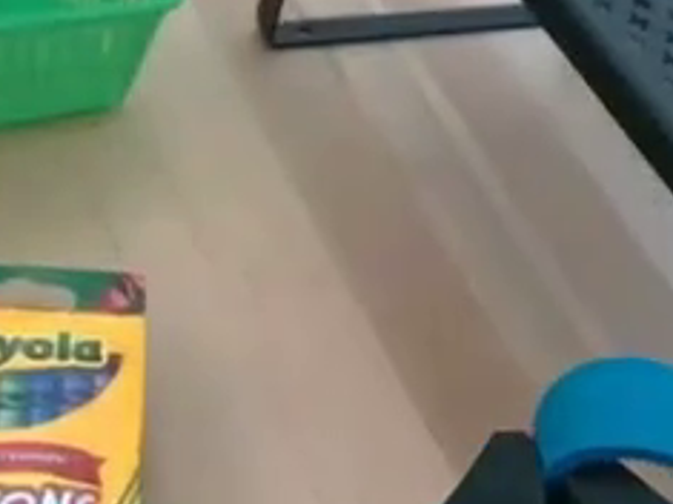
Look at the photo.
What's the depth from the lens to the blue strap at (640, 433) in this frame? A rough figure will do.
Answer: Looks like 10 cm.
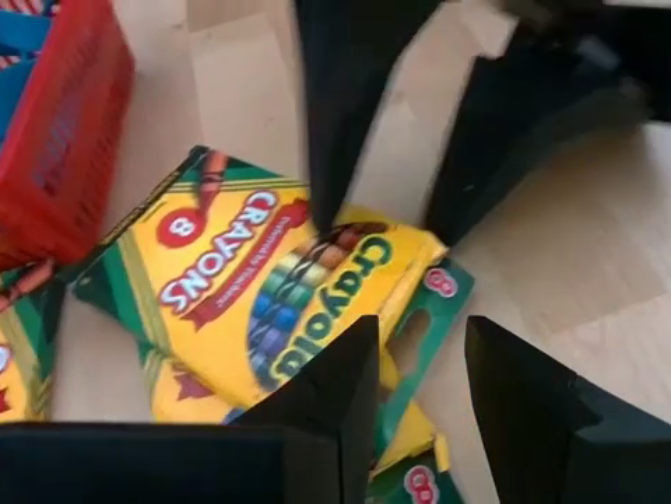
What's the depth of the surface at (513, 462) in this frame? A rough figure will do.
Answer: Looks like 8 cm.
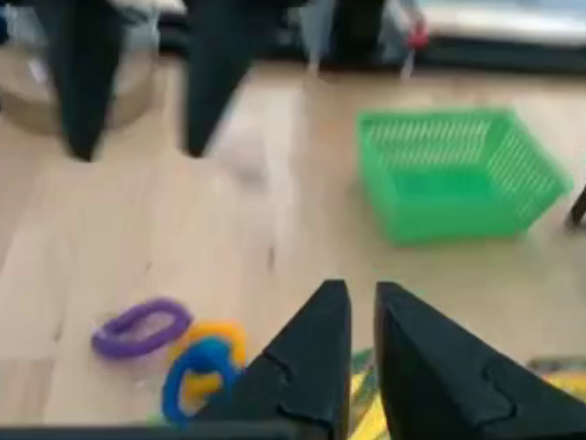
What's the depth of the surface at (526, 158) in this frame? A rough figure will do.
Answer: Looks like 49 cm.
